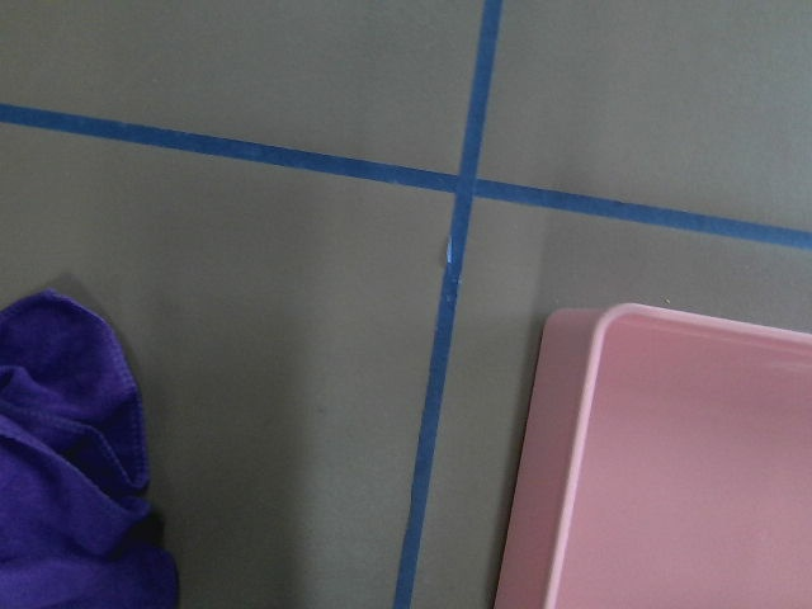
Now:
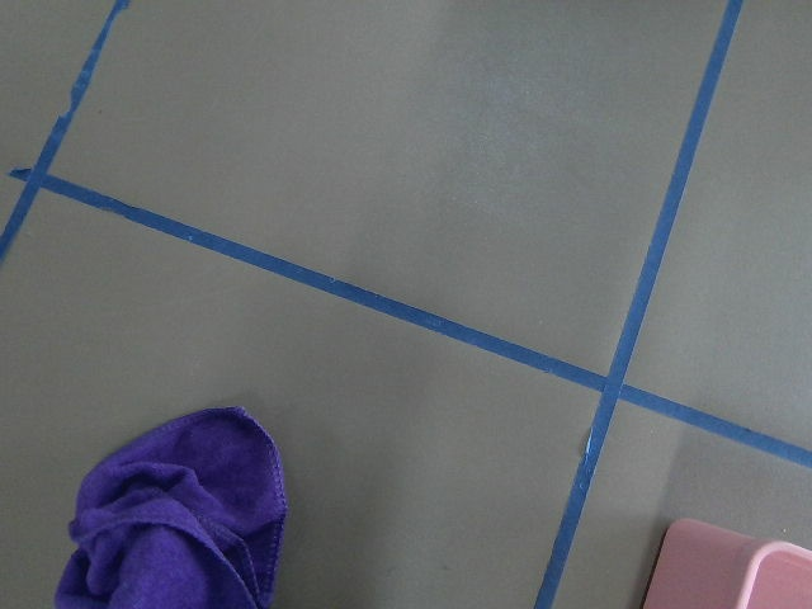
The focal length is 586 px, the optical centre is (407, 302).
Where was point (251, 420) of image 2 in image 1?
[69, 302]
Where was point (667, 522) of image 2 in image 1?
[544, 317]
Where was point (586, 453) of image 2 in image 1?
[449, 262]
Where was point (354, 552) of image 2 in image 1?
[222, 415]
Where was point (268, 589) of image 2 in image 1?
[141, 469]
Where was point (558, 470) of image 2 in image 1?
[421, 286]
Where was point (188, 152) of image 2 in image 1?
out of view
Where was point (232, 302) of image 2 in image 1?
[15, 175]
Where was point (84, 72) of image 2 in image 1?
out of view
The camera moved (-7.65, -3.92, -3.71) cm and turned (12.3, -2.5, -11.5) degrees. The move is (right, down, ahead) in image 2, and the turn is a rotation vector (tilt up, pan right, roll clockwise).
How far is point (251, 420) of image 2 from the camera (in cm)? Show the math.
Same point in image 1: (69, 302)
Lens distortion: small
With the camera's turn undone = (69, 302) rotated by (-12.3, 2.5, 11.5) degrees = (93, 362)
Disparity in x = 93 - 251 = -158 px
Pixels from centre = 93 - 407 = -314 px
Depth = (focal length · move right - pixels from centre · move ahead) / disparity = (586 · (-7.65) - (-314) · (-3.71)) / (-158) = (-4482.9 - 1164.94) / (-158) = -5647.84 / (-158) = 35.7 cm
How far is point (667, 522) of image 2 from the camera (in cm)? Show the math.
Same point in image 1: (544, 317)
Lens distortion: small
With the camera's turn undone = (544, 317) rotated by (-12.3, 2.5, 11.5) degrees = (557, 477)
Disparity in x = 557 - 667 = -110 px
Pixels from centre = 557 - 407 = 150 px
Depth = (focal length · move right - pixels from centre · move ahead) / disparity = (586 · (-7.65) - 150 · (-3.71)) / (-110) = (-4482.9 - (-556.5)) / (-110) = -3926.4 / (-110) = 35.7 cm
